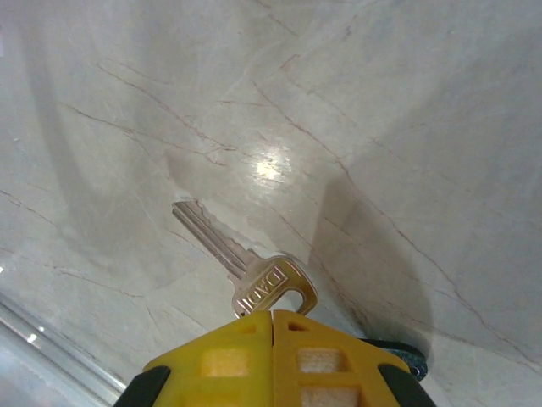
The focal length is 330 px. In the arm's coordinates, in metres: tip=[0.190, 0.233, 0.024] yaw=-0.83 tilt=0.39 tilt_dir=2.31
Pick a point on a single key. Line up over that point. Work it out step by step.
Single key: at (246, 263)
Going straight down, the gripper lands at: (288, 298)
Error right in the picture ≈ -0.015 m
Error up in the picture ≈ 0.007 m
Picture right, in the arm's axes = (cos(yaw), sin(yaw)) = (cos(-0.83), sin(-0.83)) = (0.675, -0.738)
Picture up, in the arm's axes = (-sin(yaw), cos(yaw)) = (0.738, 0.675)
Move = error right × picture right + error up × picture up = -0.015 × (0.675, -0.738) + 0.007 × (0.738, 0.675) = (-0.005, 0.016) m
Target = tip + move = (0.190, 0.233) + (-0.005, 0.016) = (0.185, 0.249) m
Distance to move = √((-0.005)² + 0.016²) = 0.017 m
Lined up already (within 0.02 m)? 0.017 < 0.02, so yes
